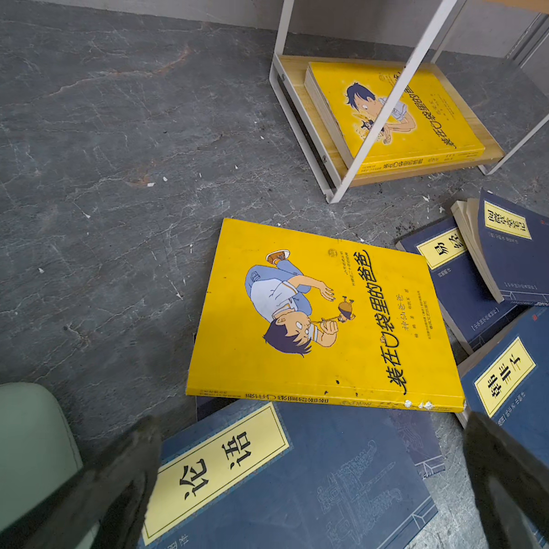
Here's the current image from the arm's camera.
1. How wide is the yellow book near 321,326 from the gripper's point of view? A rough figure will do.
6 inches
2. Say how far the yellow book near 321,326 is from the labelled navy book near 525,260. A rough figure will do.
11 inches
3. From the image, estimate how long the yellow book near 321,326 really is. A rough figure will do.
8 inches
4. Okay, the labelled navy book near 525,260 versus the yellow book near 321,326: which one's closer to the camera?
the yellow book
